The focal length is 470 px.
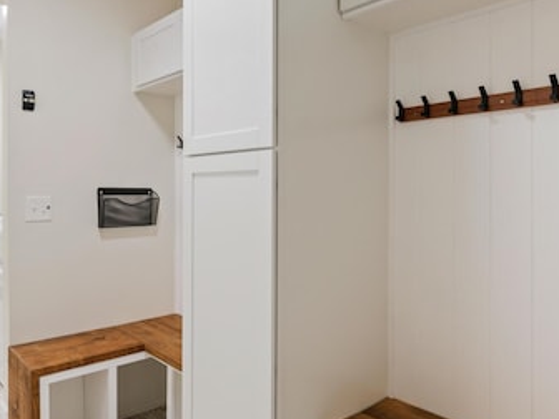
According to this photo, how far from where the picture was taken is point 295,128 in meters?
1.42

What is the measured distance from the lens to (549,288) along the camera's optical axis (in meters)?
1.49

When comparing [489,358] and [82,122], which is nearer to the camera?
[489,358]

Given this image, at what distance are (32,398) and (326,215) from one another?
1.49 metres

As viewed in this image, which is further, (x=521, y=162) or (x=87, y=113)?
(x=87, y=113)

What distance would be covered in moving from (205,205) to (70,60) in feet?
4.38

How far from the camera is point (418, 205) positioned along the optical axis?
176 centimetres

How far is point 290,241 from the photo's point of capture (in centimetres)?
142

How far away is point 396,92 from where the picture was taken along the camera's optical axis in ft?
5.87

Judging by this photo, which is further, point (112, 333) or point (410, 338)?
point (112, 333)

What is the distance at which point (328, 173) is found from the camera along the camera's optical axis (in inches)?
60.9

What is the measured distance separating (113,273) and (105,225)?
0.92 ft

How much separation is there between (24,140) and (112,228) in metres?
0.65

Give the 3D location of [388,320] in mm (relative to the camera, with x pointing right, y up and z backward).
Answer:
(399, -418, -1852)

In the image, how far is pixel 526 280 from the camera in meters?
1.54

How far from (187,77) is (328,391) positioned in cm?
119

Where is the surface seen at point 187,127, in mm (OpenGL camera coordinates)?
(-344, 301, -1689)

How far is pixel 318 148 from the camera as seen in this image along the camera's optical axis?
150 centimetres

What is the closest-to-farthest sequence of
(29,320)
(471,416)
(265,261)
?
(265,261) → (471,416) → (29,320)

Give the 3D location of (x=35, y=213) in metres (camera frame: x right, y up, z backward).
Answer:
(-1.23, -0.02, -2.23)

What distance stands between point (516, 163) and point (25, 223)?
6.87ft

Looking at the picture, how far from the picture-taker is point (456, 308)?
1.69 metres

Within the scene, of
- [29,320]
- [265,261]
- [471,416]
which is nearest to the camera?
[265,261]
